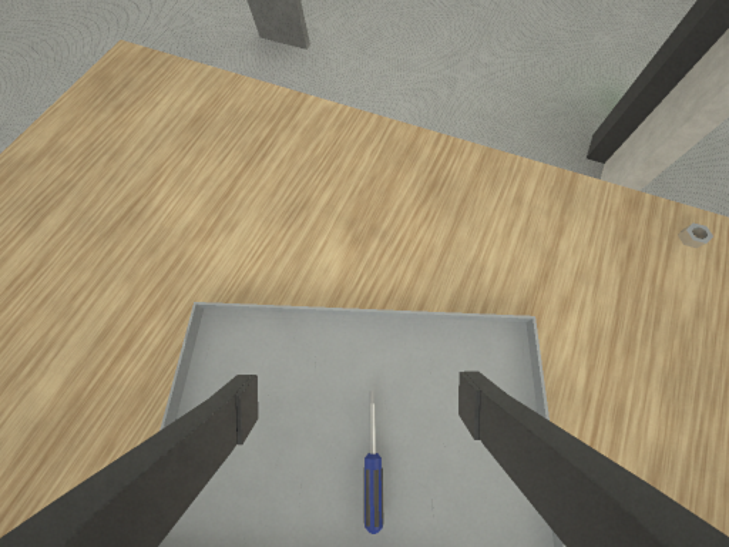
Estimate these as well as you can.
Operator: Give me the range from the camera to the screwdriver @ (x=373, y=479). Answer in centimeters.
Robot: About 23.6 cm
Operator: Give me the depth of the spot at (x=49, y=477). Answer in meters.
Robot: About 0.267 m
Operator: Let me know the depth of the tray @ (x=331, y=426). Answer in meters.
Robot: About 0.264 m
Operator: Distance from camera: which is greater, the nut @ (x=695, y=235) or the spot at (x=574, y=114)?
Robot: The spot at (x=574, y=114)
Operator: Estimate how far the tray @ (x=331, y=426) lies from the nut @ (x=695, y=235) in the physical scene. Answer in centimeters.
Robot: About 38.5 cm
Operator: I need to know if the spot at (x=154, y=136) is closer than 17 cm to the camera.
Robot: No
